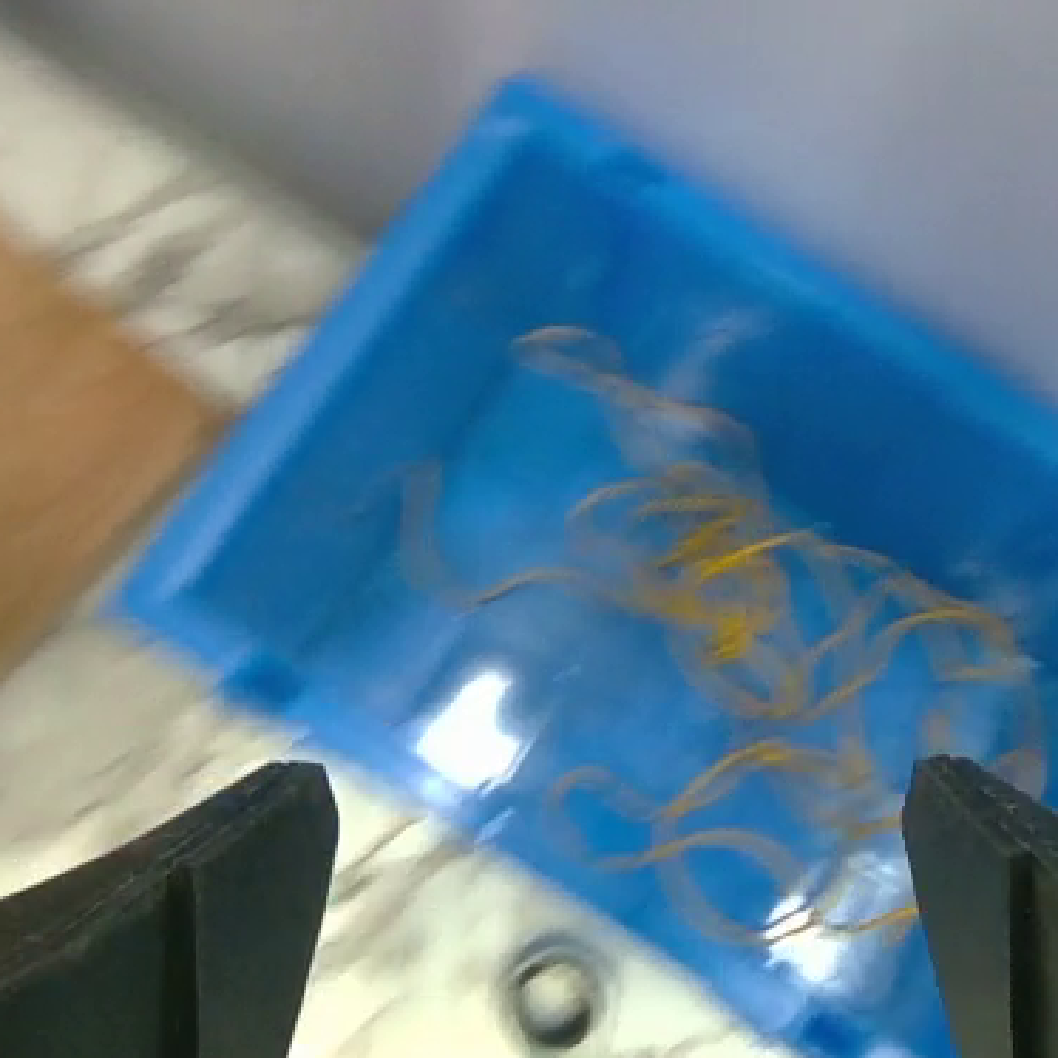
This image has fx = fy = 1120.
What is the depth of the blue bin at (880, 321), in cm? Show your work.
Real size ≈ 15.0 cm
Edge pixels: (531, 875), (892, 308)
Size in the image = √((892 - 531)² + (875 - 308)²) = 672 px
Depth = focal length · real size / size in the image = 1120 · 15.0 / 672 = 25.0 cm
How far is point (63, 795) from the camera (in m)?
0.32
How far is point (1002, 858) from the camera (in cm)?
11.6
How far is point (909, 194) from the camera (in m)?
0.23
